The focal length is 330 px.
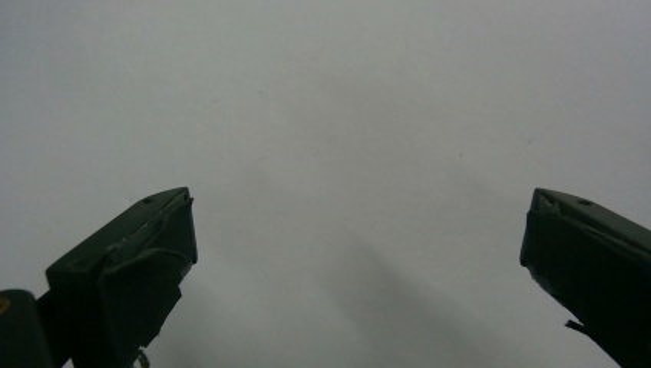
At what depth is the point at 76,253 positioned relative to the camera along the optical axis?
0.061m

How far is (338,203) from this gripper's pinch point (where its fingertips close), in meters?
0.048

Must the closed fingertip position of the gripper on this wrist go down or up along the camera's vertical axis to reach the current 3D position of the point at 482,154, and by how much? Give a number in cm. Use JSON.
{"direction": "up", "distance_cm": 2.2}

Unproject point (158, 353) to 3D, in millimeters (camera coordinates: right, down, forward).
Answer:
(-67, 69, 134)

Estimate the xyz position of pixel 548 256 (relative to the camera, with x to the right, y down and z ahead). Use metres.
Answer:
(0.052, 0.017, 0.077)

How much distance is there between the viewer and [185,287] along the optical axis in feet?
0.474

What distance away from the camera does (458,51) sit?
19.9 cm

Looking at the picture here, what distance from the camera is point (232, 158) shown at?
171mm

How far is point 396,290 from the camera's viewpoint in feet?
0.468

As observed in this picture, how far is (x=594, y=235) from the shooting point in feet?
0.217

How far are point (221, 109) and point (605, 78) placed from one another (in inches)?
8.52

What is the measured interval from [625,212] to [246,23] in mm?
232

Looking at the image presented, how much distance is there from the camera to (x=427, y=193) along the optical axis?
16.1 cm

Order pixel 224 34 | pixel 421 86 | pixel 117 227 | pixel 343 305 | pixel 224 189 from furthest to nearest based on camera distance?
pixel 224 34 → pixel 421 86 → pixel 224 189 → pixel 343 305 → pixel 117 227

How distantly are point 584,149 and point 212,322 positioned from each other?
0.196m

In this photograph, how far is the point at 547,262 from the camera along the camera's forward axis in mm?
78

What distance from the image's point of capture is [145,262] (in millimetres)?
68

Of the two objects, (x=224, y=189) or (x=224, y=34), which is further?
(x=224, y=34)

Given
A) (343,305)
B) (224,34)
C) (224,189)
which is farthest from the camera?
(224,34)

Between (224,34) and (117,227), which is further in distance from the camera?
(224,34)

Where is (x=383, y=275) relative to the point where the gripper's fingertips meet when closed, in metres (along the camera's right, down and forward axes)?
(0.017, 0.033, 0.033)

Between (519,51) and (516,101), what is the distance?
0.039m

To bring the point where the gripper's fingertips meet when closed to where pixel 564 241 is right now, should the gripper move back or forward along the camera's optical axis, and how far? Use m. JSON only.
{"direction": "back", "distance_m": 0.040}

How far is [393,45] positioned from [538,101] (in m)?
0.088

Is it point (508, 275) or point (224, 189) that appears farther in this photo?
point (224, 189)

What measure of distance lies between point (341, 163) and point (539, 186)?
9.7 cm

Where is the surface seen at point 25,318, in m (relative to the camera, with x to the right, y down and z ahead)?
(-0.047, 0.021, 0.052)
